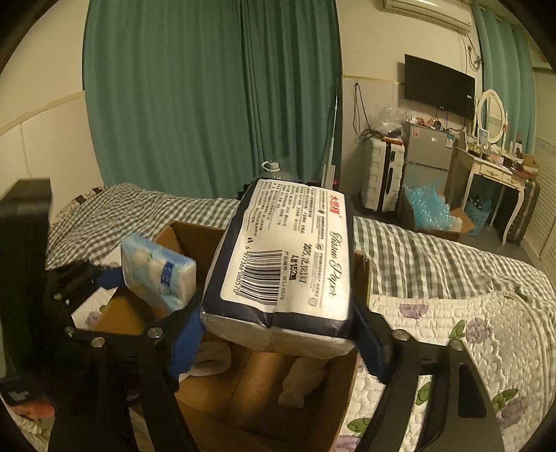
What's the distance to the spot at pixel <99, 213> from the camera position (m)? 0.506 m
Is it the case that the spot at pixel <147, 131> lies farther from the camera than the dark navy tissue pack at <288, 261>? yes
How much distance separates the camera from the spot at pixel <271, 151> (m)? 2.076 m
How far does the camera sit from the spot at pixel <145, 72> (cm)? 74.1 cm
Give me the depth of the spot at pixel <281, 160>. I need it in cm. 208.6 cm
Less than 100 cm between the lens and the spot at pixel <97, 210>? yes
